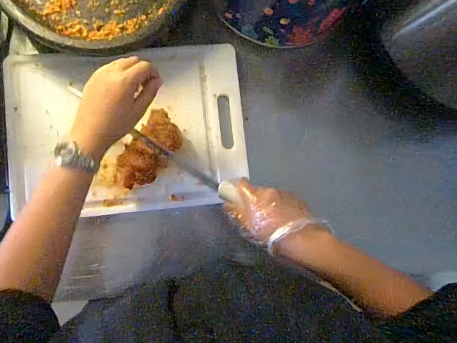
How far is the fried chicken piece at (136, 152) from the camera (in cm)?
51.9
